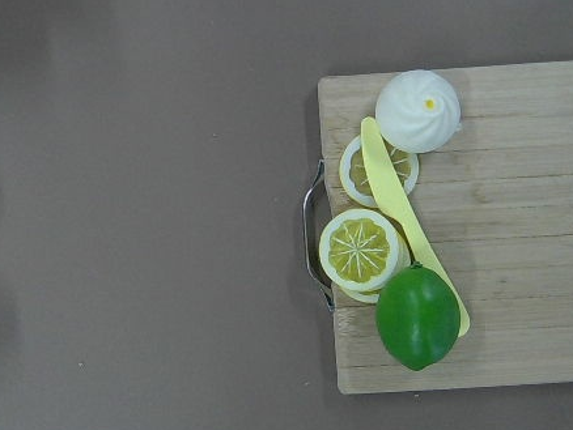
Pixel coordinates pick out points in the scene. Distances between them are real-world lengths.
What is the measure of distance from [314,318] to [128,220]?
16.3 centimetres

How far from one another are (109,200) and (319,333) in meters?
0.19

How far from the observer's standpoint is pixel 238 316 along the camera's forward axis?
47.1 cm

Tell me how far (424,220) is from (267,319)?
0.14 metres

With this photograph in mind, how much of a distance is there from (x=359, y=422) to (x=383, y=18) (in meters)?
0.31

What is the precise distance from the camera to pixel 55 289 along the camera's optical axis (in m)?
0.46

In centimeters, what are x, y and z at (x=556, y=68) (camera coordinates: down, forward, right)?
(-11.0, 47.2, 20.2)

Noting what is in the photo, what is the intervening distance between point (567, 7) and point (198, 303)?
1.205ft

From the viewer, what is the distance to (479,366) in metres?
0.47

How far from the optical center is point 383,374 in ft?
1.51

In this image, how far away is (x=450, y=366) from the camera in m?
0.47

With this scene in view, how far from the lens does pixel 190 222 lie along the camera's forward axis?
0.47 metres

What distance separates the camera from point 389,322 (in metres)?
0.43

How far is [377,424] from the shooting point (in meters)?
0.48

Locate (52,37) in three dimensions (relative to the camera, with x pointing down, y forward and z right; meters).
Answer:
(-0.140, 0.463, -0.184)

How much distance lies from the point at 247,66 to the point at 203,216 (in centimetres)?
12.3

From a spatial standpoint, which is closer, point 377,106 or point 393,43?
point 377,106

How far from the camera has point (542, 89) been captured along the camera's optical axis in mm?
471

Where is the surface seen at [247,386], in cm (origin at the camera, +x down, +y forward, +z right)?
(13.2, 47.1, -3.0)
